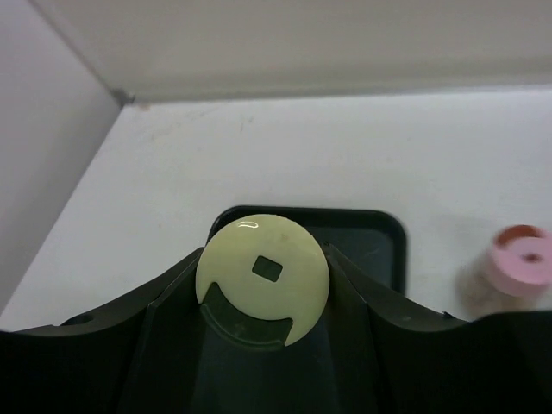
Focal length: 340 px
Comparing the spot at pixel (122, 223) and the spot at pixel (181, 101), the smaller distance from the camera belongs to the spot at pixel (122, 223).
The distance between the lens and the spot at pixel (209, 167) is 20.8 in.
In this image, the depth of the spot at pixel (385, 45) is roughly 17.8 in.
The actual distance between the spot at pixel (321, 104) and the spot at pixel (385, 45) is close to 4.8 in.
